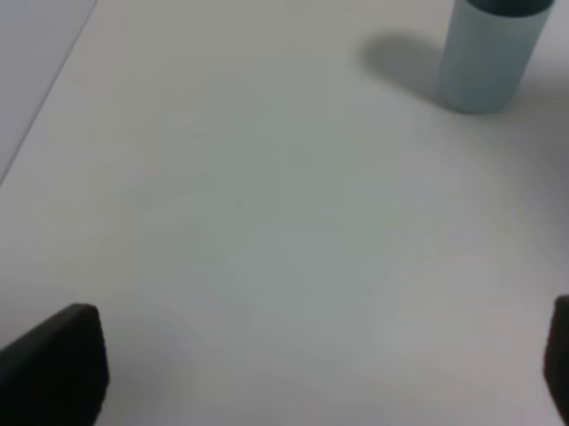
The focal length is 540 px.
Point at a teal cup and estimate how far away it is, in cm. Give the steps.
Pixel: (491, 53)
Endpoints: (446, 42), (528, 60)
Size in the image = √((528 − 446)² + (60 − 42)²) = 84 px
Physical size ≈ 5.8 cm
Distance from the camera = focal length × physical size ÷ size in the image = 540 × 5.8 ÷ 84 = 37.3 cm
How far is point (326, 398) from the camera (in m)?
0.304
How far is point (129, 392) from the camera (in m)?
0.313
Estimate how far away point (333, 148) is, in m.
0.419
